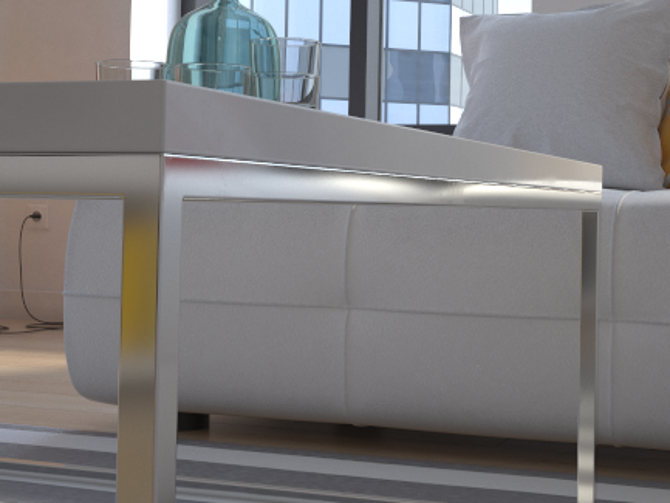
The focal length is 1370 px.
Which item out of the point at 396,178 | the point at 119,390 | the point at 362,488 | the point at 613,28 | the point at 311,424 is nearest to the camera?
the point at 119,390

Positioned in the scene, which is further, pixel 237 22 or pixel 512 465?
pixel 512 465

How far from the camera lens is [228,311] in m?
2.21

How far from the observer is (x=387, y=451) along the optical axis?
87.5 inches

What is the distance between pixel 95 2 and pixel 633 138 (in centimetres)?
234

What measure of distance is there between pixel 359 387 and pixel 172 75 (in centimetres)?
78

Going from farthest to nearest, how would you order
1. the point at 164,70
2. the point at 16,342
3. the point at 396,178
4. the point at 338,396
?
the point at 16,342 > the point at 338,396 > the point at 164,70 > the point at 396,178

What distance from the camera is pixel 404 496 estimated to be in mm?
1821

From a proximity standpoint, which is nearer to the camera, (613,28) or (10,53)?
(613,28)

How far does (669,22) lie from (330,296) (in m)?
1.03

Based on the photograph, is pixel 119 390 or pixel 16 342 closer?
pixel 119 390

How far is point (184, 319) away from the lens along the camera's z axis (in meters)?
2.23

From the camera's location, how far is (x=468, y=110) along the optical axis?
2783 mm

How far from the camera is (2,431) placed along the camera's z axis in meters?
2.26

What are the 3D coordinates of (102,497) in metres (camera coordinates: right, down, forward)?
(-0.30, 0.31, 1.77)

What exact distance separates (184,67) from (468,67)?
171 cm

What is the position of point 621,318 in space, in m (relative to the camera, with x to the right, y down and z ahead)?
(0.41, 0.10, 2.00)

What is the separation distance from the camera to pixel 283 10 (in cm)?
467

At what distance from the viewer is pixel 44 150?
628 mm

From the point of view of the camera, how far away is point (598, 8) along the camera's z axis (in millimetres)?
2852

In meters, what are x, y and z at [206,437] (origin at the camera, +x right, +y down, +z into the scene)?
(-0.22, 0.31, 2.32)

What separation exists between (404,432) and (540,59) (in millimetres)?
809

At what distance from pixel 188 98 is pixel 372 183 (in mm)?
257
